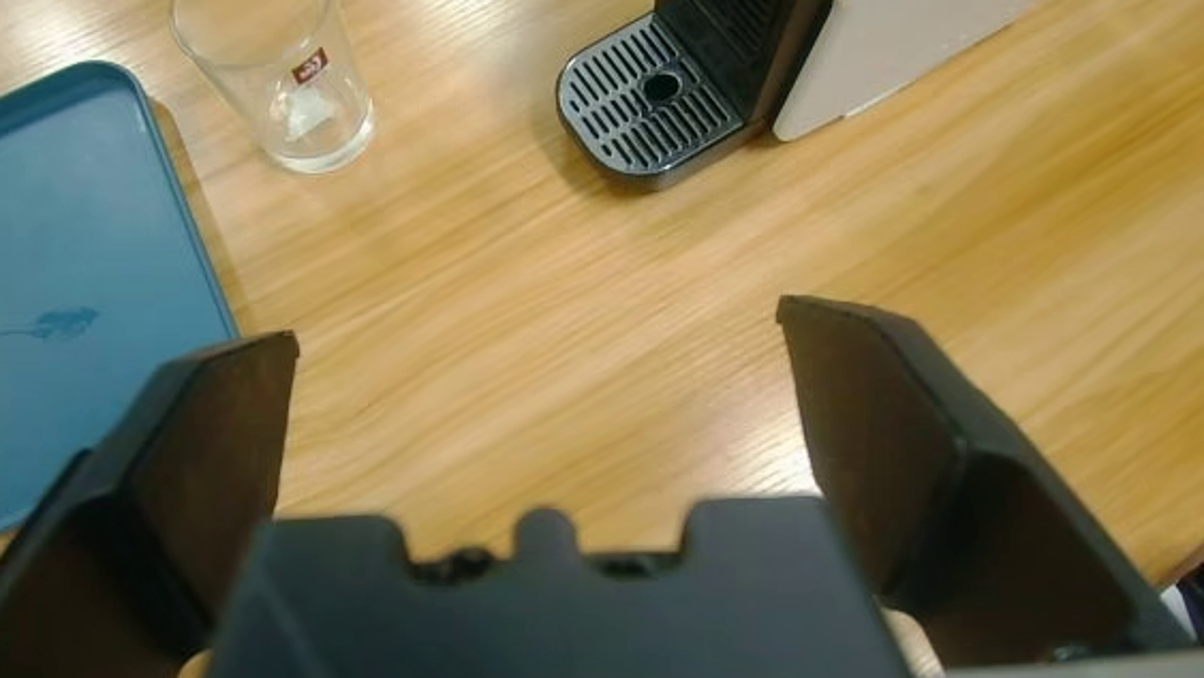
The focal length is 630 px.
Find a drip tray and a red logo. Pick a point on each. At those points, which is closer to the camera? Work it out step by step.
Drip tray: pixel (642, 108), depth ≈ 32.7 cm
Red logo: pixel (311, 69), depth ≈ 28.4 cm
Comparison: 28.4 < 32.7
Closer to the camera: red logo
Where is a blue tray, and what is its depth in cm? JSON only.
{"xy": [39, 268], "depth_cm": 34.1}
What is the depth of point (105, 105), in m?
0.365
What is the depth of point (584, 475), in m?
0.306
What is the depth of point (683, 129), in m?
0.321
